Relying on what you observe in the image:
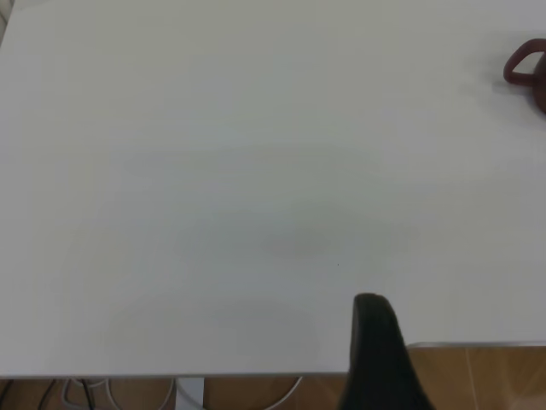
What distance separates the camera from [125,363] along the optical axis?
46.5 centimetres

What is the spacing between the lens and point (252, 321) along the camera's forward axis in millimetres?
479

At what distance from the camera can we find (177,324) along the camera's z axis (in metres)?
0.479

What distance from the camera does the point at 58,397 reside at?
51.55 inches

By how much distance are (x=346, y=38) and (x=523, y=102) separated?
0.696 ft

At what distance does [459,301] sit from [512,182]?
14.5 cm

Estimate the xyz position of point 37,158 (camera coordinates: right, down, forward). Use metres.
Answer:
(-0.257, -0.056, 0.561)

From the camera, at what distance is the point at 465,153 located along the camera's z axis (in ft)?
1.818

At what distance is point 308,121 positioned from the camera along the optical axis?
576 millimetres

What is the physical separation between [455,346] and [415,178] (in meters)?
0.171

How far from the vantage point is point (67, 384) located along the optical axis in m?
1.323

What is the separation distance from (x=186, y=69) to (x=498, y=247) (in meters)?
0.390

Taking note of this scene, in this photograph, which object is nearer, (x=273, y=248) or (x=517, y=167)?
(x=273, y=248)

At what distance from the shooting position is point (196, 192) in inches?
21.25

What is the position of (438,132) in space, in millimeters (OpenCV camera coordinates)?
(172, -85, 566)

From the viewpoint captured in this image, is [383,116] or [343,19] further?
[343,19]

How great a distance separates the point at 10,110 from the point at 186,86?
0.196 metres

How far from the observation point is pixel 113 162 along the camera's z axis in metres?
0.557

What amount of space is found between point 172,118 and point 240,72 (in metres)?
0.097

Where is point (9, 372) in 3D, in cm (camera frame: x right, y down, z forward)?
(-23.6, 14.2, 46.3)

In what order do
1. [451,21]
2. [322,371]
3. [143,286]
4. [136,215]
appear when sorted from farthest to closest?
[451,21], [136,215], [143,286], [322,371]

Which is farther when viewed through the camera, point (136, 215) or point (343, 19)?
point (343, 19)

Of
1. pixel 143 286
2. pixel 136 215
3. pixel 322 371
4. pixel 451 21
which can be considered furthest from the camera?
pixel 451 21
